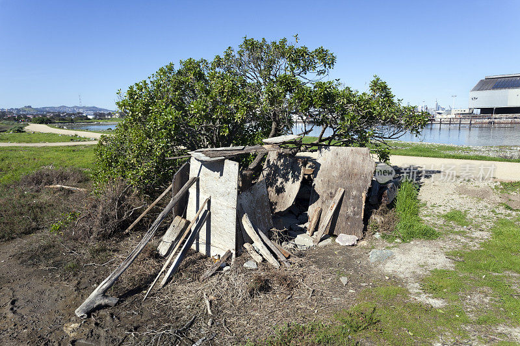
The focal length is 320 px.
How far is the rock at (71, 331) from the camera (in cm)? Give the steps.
Edge pixels: (63, 327), (79, 327)
True size ≈ 24.8 cm
Size in the image = 79 - 63 = 16 px
Depth = focal length × true size / size in the image = 320 × 24.8 / 16 = 496.0 cm
